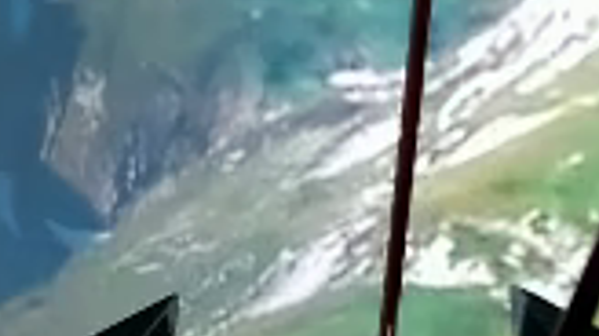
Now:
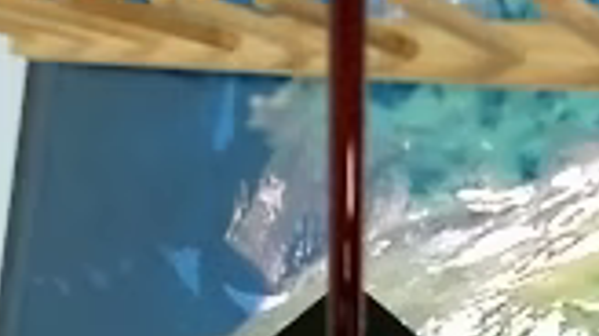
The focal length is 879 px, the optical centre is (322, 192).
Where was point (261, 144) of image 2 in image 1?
[69, 24]
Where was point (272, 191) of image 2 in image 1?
[89, 90]
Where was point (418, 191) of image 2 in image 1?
[276, 79]
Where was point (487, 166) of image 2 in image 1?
[367, 35]
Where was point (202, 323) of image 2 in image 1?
[25, 270]
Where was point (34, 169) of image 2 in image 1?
out of view
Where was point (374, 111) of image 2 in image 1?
out of view
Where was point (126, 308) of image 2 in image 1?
out of view
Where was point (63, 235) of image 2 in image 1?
out of view
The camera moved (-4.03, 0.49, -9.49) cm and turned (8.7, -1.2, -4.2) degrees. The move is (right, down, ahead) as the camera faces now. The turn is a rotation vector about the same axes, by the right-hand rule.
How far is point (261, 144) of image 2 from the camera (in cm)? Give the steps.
Match in image 1: (69, 24)
Lens distortion: small
Without the rotation = (69, 24) rotated by (-8.7, 1.2, 4.2) degrees = (101, 143)
Disparity in x = 101 - 261 = -160 px
Pixels from centre = 101 - 322 = -221 px
Depth = (focal length × move right - pixels from centre × move ahead) / disparity = (879 × (-4.03) - (-221) × (-9.49)) / (-160) = (-3542.37 - 2097.29) / (-160) = -5639.66 / (-160) = 35.2 cm
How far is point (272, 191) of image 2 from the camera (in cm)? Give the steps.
Match in image 1: (89, 90)
Lens distortion: small
Without the rotation = (89, 90) rotated by (-8.7, 1.2, 4.2) degrees = (113, 208)
Disparity in x = 113 - 272 = -159 px
Pixels from centre = 113 - 322 = -209 px
Depth = (focal length × move right - pixels from centre × move ahead) / disparity = (879 × (-4.03) - (-209) × (-9.49)) / (-159) = (-3542.37 - 1983.41) / (-159) = -5525.78 / (-159) = 34.8 cm
